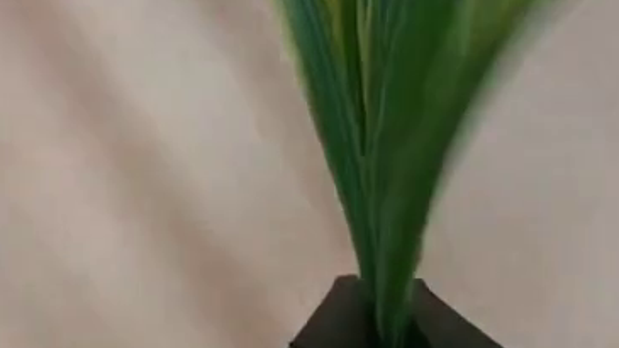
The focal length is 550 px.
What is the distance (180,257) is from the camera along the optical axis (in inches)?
7.06

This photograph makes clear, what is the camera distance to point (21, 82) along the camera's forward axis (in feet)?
0.600

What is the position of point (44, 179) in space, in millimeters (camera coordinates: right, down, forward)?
(-86, 2, 183)

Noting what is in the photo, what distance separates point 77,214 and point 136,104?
0.136 feet

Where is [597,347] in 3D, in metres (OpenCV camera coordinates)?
(0.091, 0.055, 0.165)

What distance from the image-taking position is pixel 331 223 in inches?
6.82

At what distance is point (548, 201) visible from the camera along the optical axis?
6.51 inches

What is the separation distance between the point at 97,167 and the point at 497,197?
12.8cm

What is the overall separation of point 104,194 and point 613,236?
0.162 meters

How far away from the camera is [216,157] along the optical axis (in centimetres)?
17.7

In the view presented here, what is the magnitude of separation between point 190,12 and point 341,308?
12.0cm

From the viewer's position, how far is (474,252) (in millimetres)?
169

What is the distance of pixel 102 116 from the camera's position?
0.180m

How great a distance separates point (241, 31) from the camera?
17.4 centimetres

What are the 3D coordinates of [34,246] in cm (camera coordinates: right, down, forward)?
(-9.1, 2.4, 18.5)

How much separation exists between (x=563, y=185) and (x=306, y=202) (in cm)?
8.0

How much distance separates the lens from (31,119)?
18.3 centimetres

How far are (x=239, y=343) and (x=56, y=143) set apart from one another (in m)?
0.088
